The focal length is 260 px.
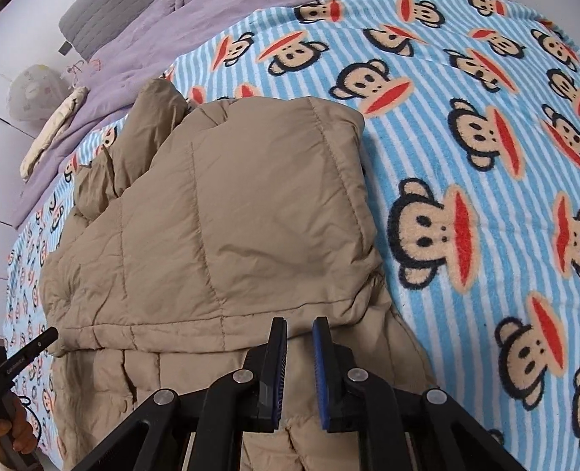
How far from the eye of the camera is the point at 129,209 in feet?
0.701

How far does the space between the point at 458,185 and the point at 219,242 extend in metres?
0.177

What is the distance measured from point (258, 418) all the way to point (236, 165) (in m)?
0.154

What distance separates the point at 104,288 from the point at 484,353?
1.068 feet

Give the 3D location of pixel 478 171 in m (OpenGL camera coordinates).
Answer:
(0.147, 0.054, -0.161)

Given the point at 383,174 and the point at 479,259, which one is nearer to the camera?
the point at 479,259

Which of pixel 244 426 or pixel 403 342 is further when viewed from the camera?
pixel 403 342

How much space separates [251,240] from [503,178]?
199 mm

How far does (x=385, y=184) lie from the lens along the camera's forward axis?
184 millimetres

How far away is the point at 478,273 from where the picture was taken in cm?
14.4

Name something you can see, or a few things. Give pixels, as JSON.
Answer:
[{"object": "pale rounded pillow", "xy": [30, 95]}, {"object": "grey padded cushion", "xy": [106, 23]}]

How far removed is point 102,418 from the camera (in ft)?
0.583

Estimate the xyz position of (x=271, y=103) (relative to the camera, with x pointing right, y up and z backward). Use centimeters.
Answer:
(-1.7, 11.4, -20.2)

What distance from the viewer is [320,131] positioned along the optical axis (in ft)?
0.546

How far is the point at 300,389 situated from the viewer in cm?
13.0

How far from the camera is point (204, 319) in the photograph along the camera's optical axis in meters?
0.157

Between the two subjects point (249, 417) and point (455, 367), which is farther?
point (455, 367)

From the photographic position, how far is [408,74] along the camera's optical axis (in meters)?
0.209
